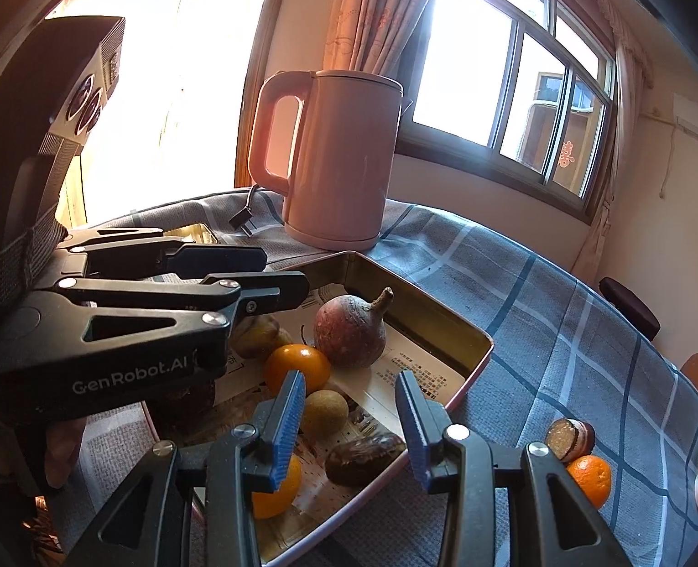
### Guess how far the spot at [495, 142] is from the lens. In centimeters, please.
115.4

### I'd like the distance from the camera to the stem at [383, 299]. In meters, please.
0.179

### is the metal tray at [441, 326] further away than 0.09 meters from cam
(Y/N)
Y

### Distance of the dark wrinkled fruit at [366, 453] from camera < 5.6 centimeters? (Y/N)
N

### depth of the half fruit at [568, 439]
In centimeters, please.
12.7

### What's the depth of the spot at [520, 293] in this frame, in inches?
11.8

